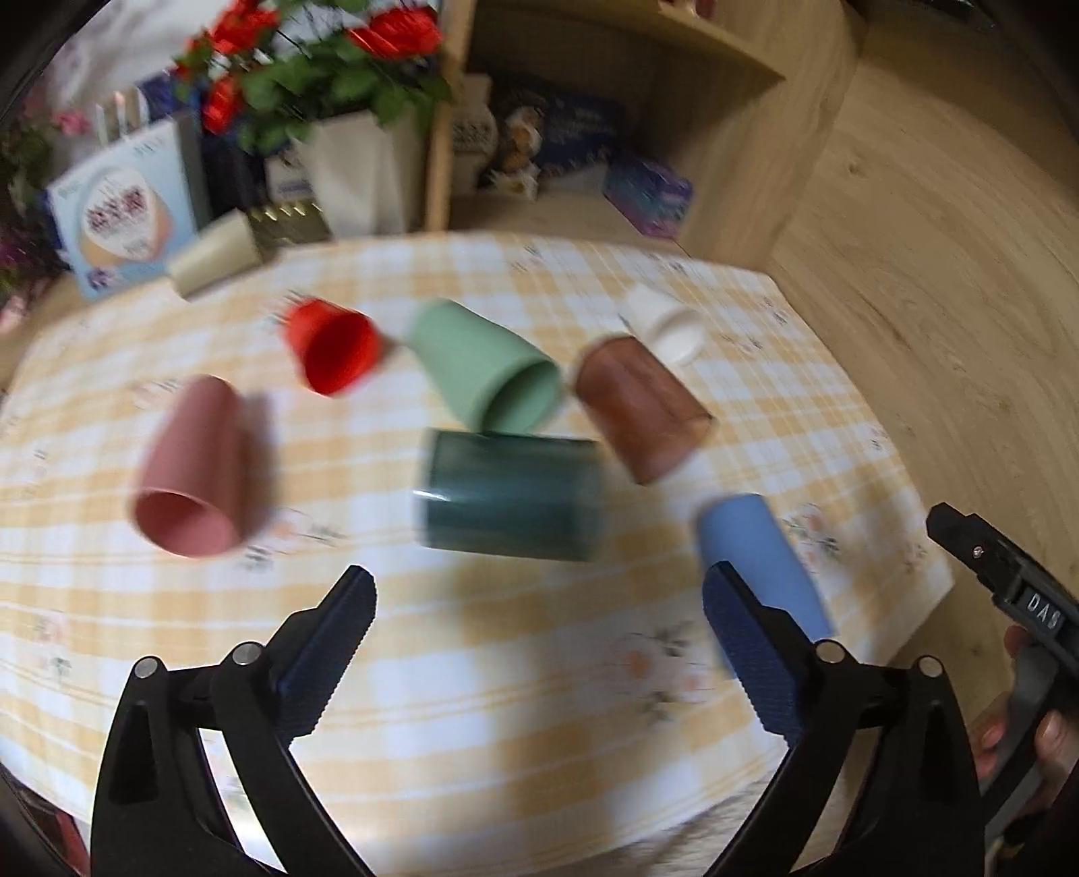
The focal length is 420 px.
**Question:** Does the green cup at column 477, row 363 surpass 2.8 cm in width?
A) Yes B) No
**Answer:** A

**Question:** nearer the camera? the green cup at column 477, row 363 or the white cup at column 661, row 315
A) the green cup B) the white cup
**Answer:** A

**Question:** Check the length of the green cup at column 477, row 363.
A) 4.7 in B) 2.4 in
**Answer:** A

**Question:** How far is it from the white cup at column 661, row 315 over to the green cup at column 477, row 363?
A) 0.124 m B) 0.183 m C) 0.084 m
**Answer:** B

